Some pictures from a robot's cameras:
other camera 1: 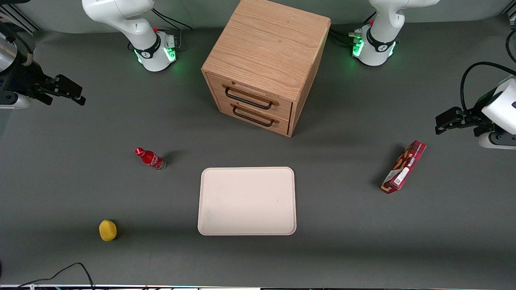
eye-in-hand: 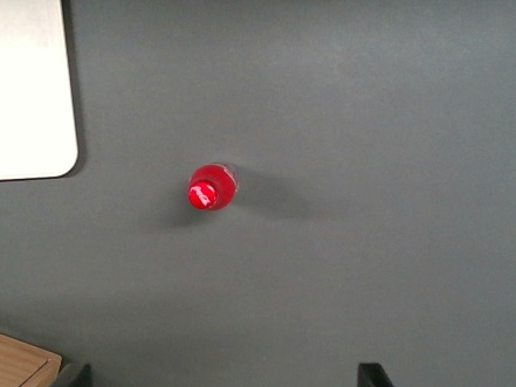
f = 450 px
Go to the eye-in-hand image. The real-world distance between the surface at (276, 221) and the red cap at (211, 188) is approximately 187 millimetres.
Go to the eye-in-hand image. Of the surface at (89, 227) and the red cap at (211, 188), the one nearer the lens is the red cap at (211, 188).
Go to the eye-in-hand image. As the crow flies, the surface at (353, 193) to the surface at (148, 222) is 285 millimetres.
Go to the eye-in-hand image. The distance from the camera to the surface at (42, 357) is 627 millimetres.
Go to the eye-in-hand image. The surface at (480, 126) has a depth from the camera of 606 millimetres.
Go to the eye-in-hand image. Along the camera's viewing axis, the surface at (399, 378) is 642 millimetres out.
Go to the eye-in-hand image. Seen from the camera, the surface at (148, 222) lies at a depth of 619 millimetres.
